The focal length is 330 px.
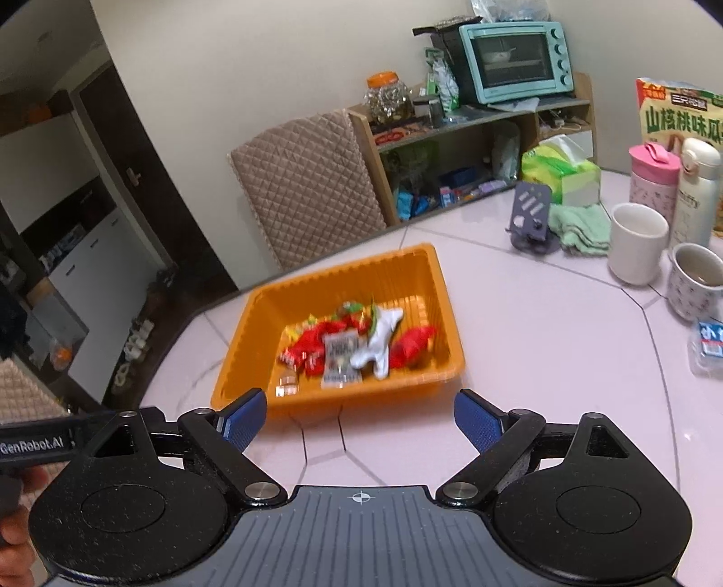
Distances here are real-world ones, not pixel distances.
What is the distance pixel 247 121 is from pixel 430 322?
1153 mm

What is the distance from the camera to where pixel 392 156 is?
1.27 metres

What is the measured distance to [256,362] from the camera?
1.421 ft

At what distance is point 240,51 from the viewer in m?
0.93

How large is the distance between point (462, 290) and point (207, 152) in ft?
3.92

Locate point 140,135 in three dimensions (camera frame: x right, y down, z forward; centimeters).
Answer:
(-192.9, -154.7, 218.4)

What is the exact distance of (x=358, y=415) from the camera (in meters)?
0.36

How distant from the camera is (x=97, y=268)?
1959 millimetres

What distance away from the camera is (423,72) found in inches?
42.72

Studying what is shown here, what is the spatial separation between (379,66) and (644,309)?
123.9 centimetres

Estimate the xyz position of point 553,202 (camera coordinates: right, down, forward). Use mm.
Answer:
(332, -190, 495)

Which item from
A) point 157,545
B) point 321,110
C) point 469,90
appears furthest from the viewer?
point 321,110

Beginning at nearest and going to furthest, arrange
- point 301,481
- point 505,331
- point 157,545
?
1. point 157,545
2. point 301,481
3. point 505,331

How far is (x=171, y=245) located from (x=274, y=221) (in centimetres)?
234.2

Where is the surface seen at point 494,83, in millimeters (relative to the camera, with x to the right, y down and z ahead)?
(456, -785, 897)

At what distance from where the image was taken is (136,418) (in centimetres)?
7.7

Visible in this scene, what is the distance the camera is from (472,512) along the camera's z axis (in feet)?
0.17

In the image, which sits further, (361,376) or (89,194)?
(89,194)

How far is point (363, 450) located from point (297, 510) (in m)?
0.30

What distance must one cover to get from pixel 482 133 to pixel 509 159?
250 mm

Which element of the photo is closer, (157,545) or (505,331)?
(157,545)

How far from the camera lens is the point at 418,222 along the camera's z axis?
0.62 m
